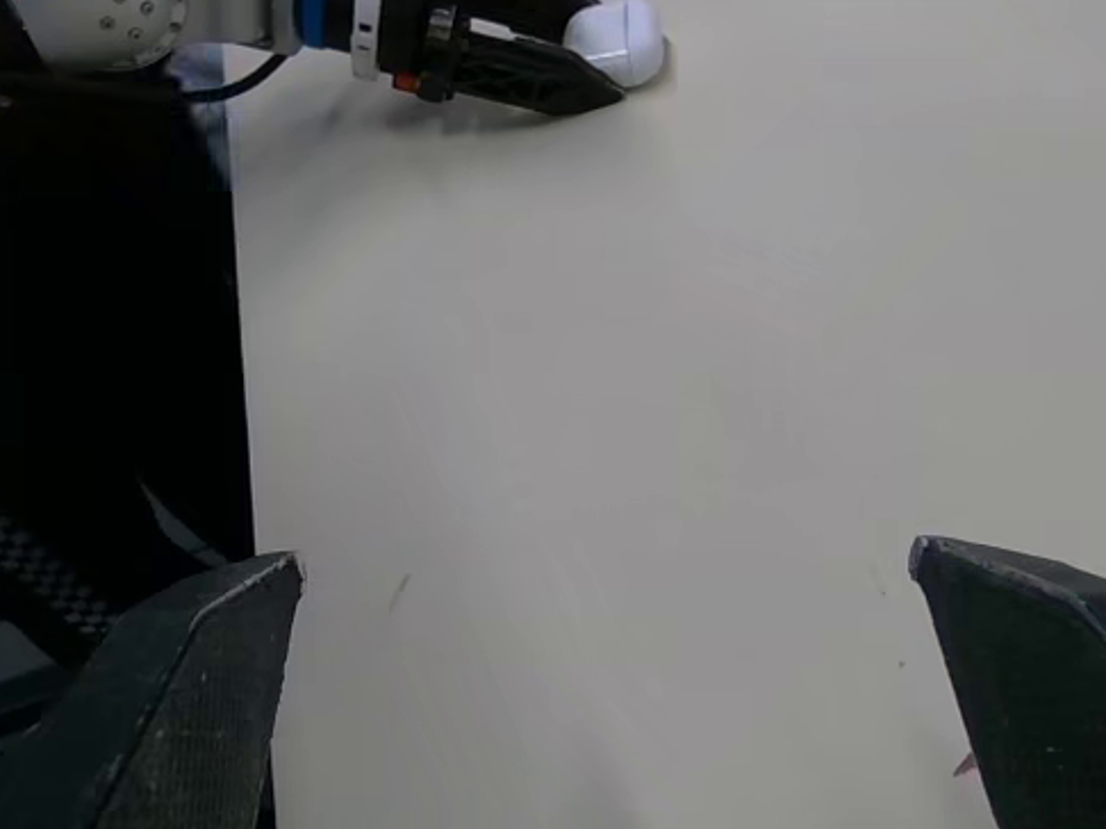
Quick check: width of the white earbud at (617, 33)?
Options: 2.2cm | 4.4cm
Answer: 4.4cm
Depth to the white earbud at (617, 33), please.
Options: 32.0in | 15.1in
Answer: 15.1in
